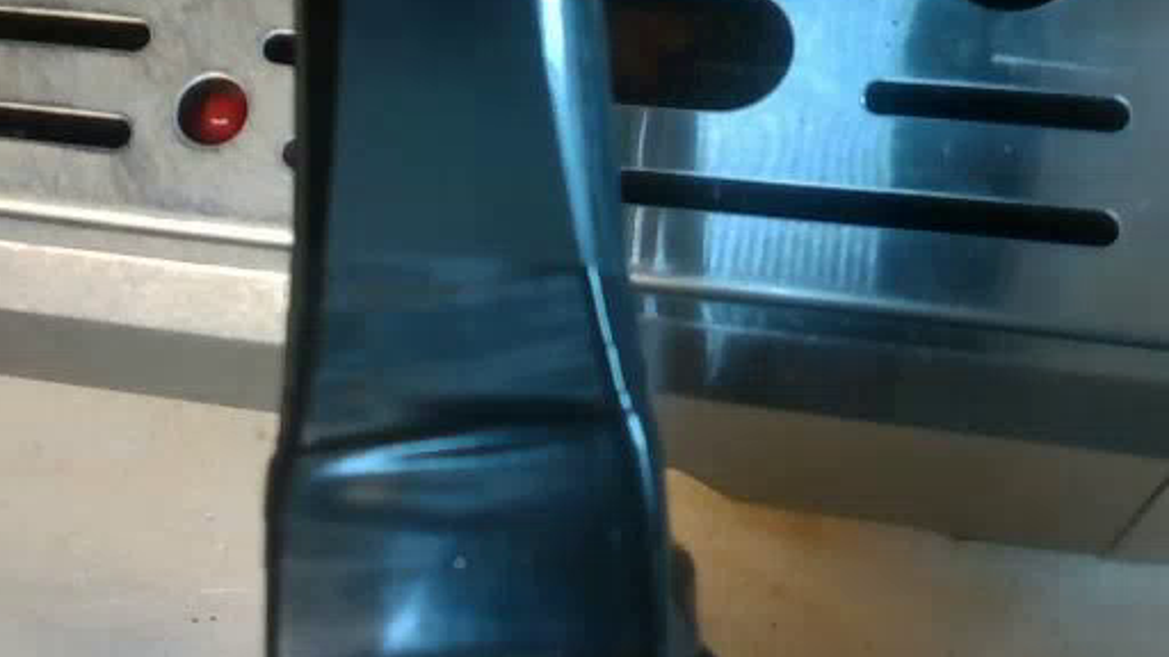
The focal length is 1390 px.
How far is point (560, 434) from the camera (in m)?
0.09
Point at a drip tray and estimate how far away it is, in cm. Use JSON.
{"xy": [896, 92], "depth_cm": 19.1}
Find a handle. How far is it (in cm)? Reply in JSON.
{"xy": [450, 295], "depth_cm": 9.2}
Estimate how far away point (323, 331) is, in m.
0.09
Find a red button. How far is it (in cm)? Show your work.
Pixel: (213, 110)
Endpoints: (179, 111), (247, 111)
Apparent size = 247 - 179 = 68 px
Actual size ~ 1.1 cm
Distance from the camera = focal length * actual size / apparent size = 1390 * 1.1 / 68 = 22.5 cm
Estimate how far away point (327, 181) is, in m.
0.09
